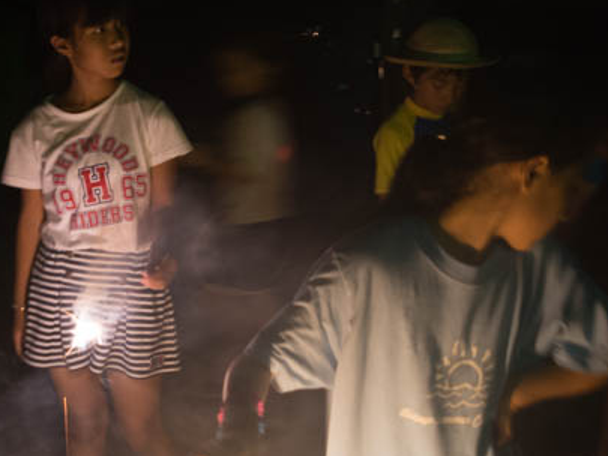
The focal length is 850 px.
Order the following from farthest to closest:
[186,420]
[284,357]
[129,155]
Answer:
[186,420]
[129,155]
[284,357]

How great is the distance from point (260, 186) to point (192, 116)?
2.25 ft

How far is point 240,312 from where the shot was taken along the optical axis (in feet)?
16.9

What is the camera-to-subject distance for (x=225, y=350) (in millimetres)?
4975

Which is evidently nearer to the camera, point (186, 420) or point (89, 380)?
point (89, 380)

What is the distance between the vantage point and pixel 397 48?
152 inches

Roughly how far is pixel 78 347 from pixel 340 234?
10.0 ft

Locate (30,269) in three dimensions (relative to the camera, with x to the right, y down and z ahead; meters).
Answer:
(-1.01, 0.15, 3.04)

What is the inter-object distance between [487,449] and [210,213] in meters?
3.41

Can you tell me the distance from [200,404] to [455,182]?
111 inches

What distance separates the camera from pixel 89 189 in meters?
2.81

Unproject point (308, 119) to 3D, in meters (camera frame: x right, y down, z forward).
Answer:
(0.02, -0.76, 5.99)

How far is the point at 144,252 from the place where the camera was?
2969 millimetres

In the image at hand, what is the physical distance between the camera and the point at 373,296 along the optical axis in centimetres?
199

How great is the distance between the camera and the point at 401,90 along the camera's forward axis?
19.4 ft

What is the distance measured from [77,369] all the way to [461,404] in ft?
4.92

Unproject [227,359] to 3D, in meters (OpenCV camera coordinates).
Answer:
(-0.45, 0.76, 4.89)

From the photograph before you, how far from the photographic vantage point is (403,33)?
21.1 feet

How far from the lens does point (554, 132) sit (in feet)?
7.20

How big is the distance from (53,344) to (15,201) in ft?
13.2

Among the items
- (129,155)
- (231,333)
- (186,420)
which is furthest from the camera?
(231,333)
